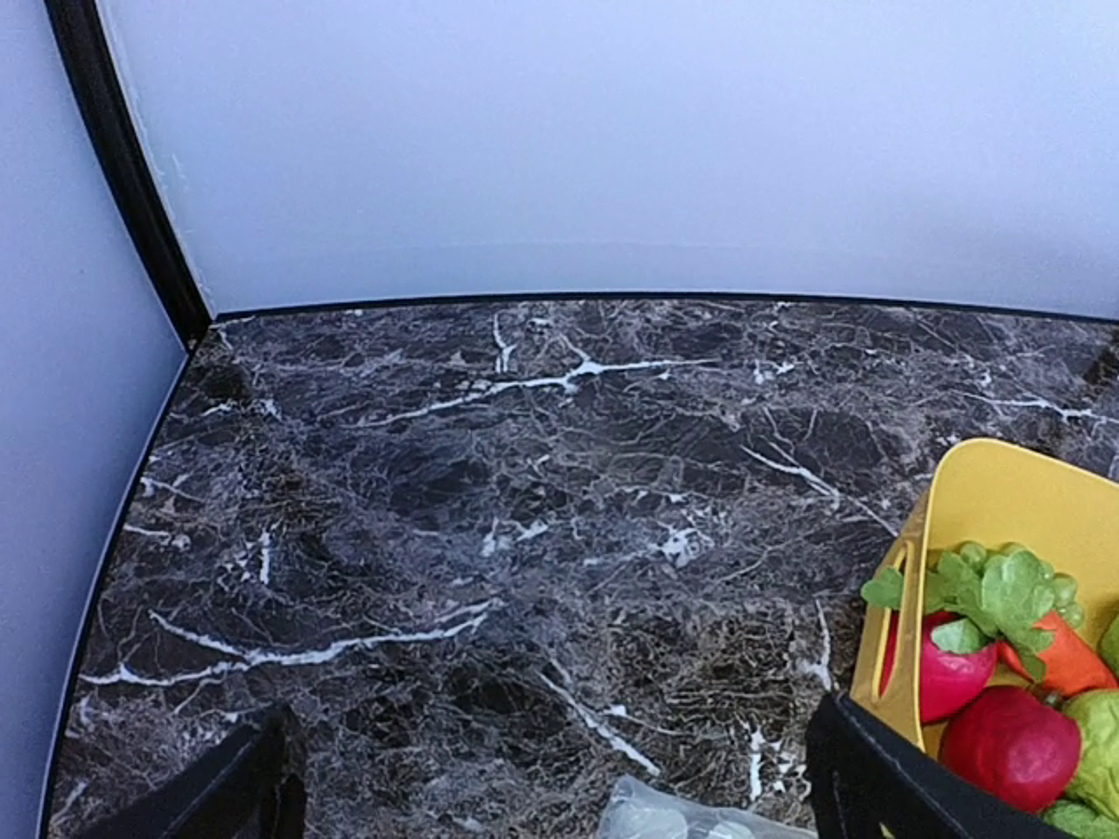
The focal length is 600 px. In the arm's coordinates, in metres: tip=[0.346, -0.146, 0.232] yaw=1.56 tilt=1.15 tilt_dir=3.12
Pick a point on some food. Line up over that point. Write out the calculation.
Food: pixel (1007, 743)
Where the gripper would land: (544, 820)
Offset right in the image: about 0.226 m
Offset up in the image: about -0.005 m, ignoring height (the point only appears above the landing spot because of the viewpoint)
Image right, in the arm's axes = (cos(yaw), sin(yaw)) = (cos(1.56), sin(1.56)) = (0.011, 1.000)
Image up, in the arm's axes = (-sin(yaw), cos(yaw)) = (-1.000, 0.011)
Move = offset right * image right + offset up * image up = 0.226 * (0.011, 1.000) + (-0.005) * (-1.000, 0.011) = (0.007, 0.226) m
Goal = tip + move = (0.346, -0.146) + (0.007, 0.226) = (0.353, 0.080) m
Distance to move = sqrt(0.007^2 + 0.226^2) = 0.226 m
Lined up already (within 0.02 m)? 0.226 >= 0.02, so no
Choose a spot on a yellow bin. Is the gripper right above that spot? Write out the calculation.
Yellow bin: pixel (997, 493)
Where the gripper would land: (544, 820)
Offset right in the image: about 0.262 m
Offset up in the image: about 0.133 m
Image right, in the arm's axes = (cos(yaw), sin(yaw)) = (cos(1.56), sin(1.56)) = (0.011, 1.000)
Image up, in the arm's axes = (-sin(yaw), cos(yaw)) = (-1.000, 0.011)
Move = offset right * image right + offset up * image up = 0.262 * (0.011, 1.000) + 0.133 * (-1.000, 0.011) = (-0.130, 0.263) m
Goal = tip + move = (0.346, -0.146) + (-0.130, 0.263) = (0.216, 0.117) m
Distance to move = sqrt((-0.130)^2 + 0.263^2) = 0.293 m
Lined up (within 0.02 m)? 0.293 >= 0.02, so no
